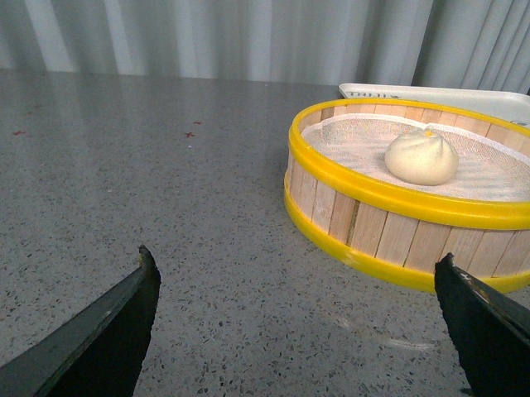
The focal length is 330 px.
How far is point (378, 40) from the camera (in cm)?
69.1
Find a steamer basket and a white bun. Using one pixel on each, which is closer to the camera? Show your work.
Steamer basket: at (389, 231), depth ~ 20.0 cm
White bun: at (420, 157), depth ~ 26.8 cm
Depths: 20.0 < 26.8
Answer: steamer basket
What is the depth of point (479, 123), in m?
0.330
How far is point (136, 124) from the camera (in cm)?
45.2
